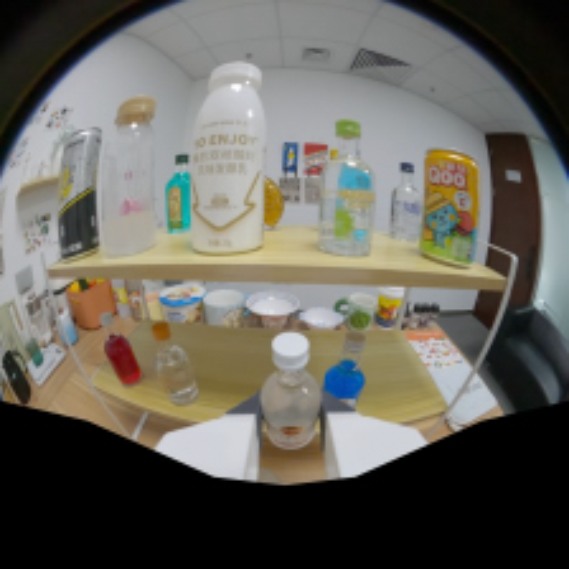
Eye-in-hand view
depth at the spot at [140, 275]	4.9 in.
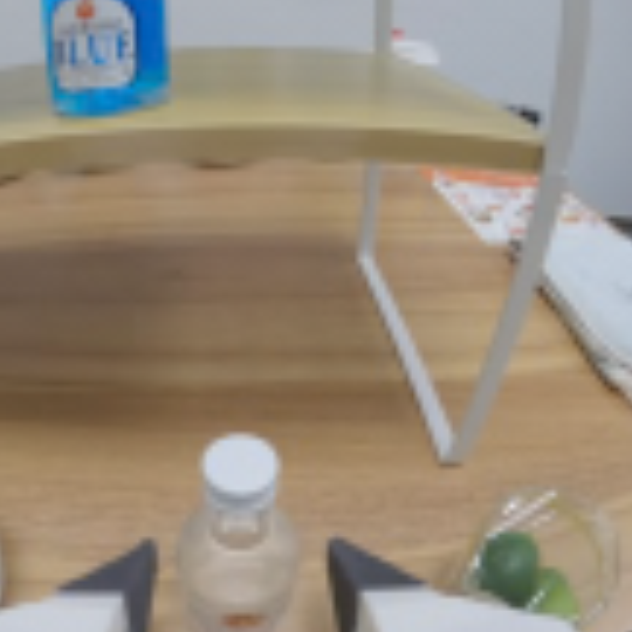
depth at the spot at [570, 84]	5.2 in.
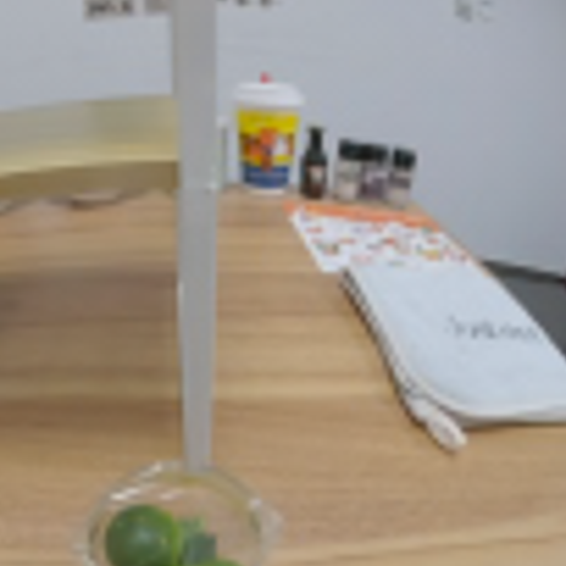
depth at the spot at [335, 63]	73.6 in.
